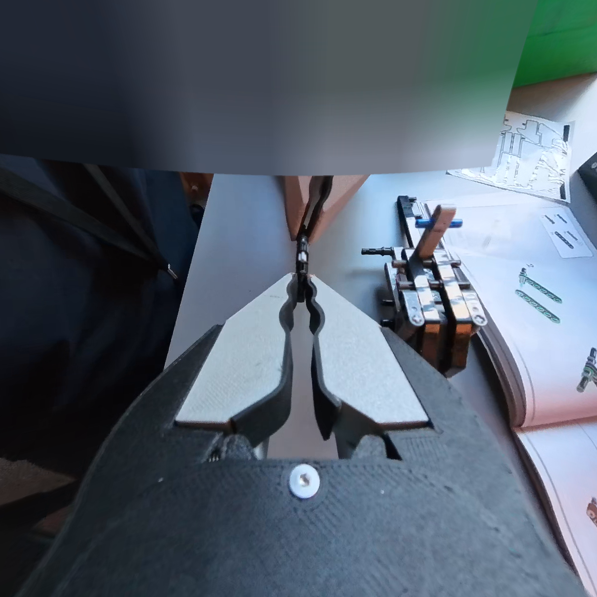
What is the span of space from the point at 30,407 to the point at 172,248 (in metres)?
0.175

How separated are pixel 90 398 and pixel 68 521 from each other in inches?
9.95

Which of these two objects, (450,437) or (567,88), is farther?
(567,88)

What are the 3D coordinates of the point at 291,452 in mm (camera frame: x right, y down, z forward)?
(-4, 99, 168)

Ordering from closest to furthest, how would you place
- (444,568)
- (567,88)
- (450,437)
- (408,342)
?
(444,568), (450,437), (408,342), (567,88)

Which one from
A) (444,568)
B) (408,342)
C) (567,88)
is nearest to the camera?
(444,568)

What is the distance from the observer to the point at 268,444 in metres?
0.168

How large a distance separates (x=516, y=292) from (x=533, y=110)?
250 mm

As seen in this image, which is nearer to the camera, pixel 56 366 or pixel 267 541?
pixel 267 541

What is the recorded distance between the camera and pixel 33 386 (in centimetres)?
19.2

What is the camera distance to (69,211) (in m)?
0.184

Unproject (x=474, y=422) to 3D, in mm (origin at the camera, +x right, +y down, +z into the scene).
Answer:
(44, 31, 63)

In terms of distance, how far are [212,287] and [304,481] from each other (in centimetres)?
18.4

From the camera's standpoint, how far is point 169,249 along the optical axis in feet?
0.920

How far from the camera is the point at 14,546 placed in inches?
8.43

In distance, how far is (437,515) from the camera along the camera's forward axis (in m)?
0.045

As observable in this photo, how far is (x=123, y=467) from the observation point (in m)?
0.055

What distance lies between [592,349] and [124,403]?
1.322 ft

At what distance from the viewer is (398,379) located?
0.246 feet

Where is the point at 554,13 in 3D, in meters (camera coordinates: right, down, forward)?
(0.231, -0.257, 0.234)

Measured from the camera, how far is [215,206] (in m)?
0.248

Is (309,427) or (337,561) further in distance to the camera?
(309,427)

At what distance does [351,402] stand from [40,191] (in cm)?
22.5
